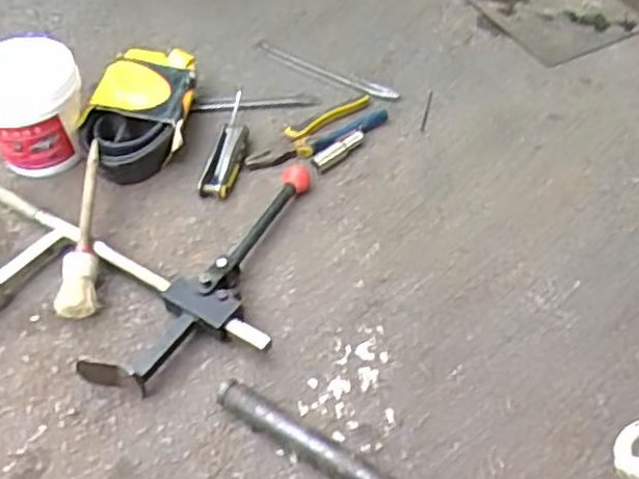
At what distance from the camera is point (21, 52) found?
77.1cm

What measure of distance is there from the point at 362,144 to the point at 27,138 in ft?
1.297

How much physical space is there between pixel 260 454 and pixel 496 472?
0.686ft

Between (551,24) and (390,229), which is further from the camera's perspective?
(551,24)

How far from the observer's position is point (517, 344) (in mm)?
698

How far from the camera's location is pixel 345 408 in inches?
25.93

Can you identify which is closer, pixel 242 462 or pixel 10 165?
pixel 242 462

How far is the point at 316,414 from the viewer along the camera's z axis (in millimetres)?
654

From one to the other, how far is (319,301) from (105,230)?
0.869 ft

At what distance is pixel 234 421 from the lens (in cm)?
65.1

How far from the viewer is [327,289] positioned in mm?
746

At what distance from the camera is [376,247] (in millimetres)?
778

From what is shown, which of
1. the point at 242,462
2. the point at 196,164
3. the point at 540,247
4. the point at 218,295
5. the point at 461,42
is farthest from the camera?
the point at 461,42

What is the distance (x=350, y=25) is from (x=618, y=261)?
0.527 meters

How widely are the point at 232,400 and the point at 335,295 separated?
16.3 centimetres

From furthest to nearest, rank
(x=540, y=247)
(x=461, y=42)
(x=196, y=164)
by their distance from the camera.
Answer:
1. (x=461, y=42)
2. (x=196, y=164)
3. (x=540, y=247)

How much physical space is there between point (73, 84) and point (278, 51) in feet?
1.011

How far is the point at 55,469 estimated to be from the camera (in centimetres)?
62.6

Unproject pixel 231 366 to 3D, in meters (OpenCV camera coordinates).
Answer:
(-0.087, 0.125, 0.690)

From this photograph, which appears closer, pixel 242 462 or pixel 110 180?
pixel 242 462

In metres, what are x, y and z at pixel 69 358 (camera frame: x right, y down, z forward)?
(-0.248, 0.118, 0.693)

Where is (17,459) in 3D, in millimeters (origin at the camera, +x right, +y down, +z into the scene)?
(-273, 199, 631)

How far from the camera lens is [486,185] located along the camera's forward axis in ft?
2.729
